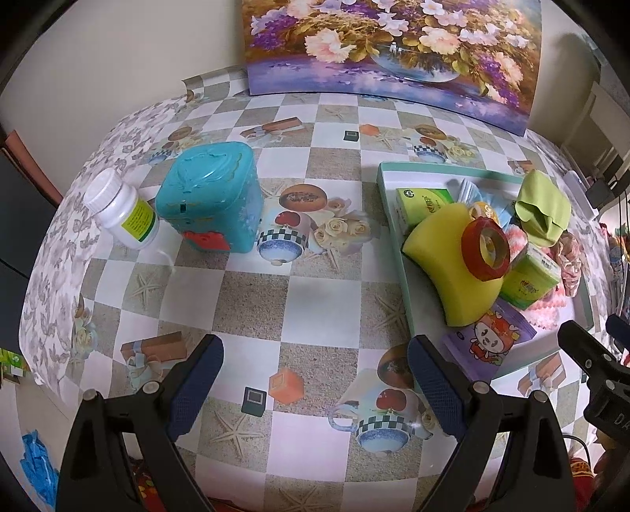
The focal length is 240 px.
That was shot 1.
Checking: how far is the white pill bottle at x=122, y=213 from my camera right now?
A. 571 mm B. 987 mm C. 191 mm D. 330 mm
C
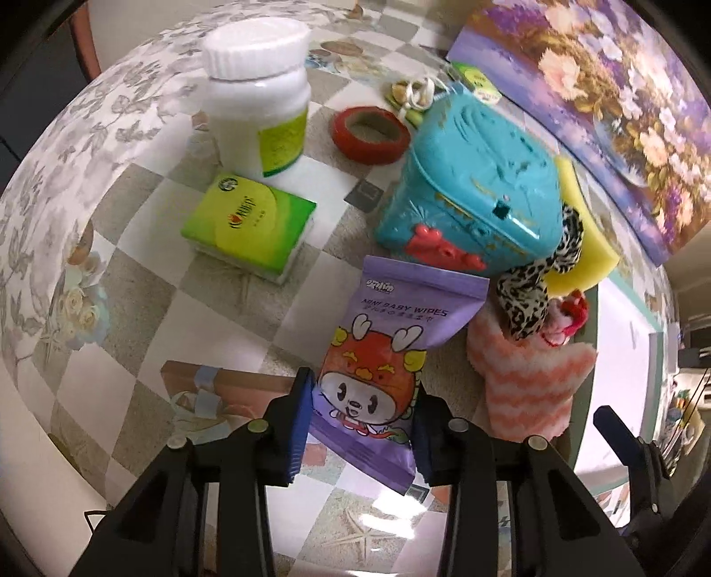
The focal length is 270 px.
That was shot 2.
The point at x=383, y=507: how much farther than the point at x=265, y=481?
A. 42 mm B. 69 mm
B
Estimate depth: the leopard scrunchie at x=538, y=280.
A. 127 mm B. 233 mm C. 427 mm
A
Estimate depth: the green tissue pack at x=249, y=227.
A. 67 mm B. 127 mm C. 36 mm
B
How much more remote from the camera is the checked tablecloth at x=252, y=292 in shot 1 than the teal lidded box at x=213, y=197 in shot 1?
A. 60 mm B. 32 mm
A
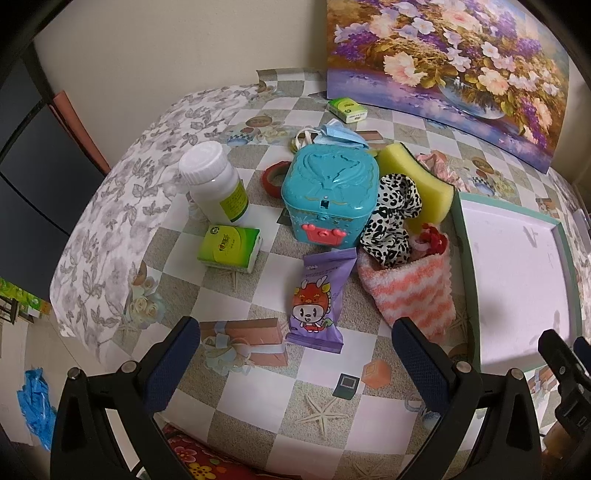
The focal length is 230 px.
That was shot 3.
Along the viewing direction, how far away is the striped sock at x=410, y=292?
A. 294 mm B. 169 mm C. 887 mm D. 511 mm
B
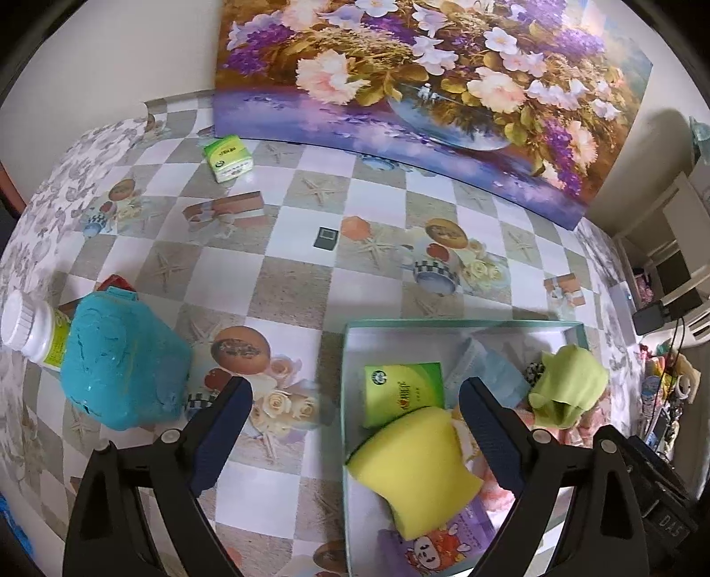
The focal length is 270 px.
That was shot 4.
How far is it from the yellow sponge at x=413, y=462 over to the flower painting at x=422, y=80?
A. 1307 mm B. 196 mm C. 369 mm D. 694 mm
C
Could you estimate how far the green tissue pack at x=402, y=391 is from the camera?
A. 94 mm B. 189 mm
B
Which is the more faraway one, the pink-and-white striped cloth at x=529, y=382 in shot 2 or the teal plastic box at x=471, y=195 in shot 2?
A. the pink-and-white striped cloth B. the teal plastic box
A
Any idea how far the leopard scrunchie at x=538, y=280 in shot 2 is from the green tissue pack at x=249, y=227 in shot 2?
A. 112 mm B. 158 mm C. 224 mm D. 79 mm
B
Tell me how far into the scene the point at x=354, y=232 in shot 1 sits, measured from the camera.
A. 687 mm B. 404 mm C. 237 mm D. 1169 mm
C
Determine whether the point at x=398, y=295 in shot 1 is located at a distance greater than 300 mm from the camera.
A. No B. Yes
A
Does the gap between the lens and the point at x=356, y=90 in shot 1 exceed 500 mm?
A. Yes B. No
B
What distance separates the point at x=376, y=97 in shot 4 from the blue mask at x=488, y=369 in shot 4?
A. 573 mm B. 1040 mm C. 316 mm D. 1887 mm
C
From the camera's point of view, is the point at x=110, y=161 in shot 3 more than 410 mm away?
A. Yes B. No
A
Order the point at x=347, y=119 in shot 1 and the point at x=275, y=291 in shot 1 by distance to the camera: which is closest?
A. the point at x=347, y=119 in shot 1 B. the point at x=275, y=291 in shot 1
B
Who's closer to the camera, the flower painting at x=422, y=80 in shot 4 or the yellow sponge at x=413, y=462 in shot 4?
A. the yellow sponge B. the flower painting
A
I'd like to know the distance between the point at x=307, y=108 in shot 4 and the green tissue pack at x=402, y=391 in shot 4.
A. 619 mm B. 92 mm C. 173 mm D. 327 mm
D
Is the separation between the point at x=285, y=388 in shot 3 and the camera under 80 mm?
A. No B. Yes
A
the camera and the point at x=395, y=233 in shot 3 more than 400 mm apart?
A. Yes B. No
B
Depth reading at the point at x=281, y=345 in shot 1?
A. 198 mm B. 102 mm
A
